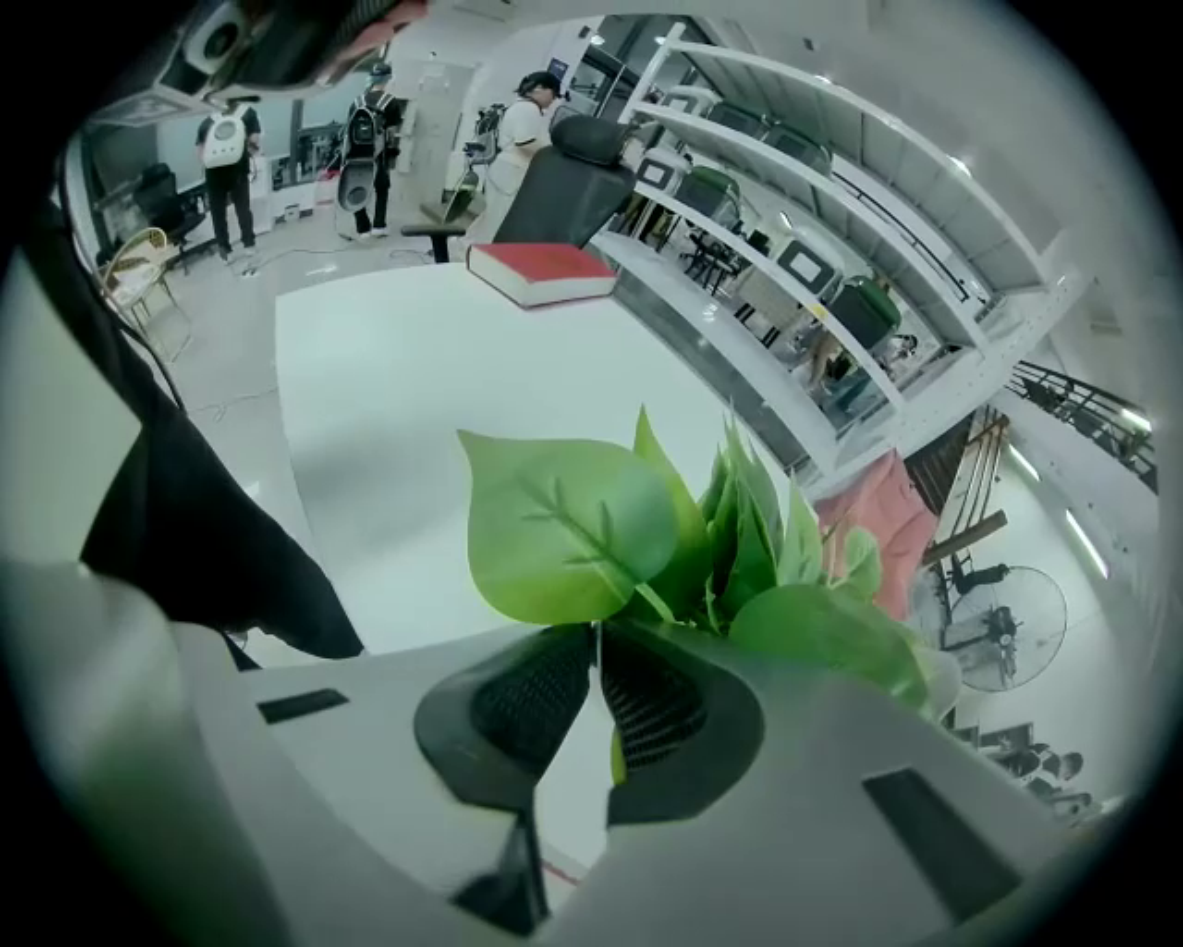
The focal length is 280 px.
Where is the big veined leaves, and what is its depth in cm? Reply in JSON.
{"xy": [573, 526], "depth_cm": 9.6}
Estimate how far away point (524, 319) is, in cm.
40.5
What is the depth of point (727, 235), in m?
0.939
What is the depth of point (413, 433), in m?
0.243
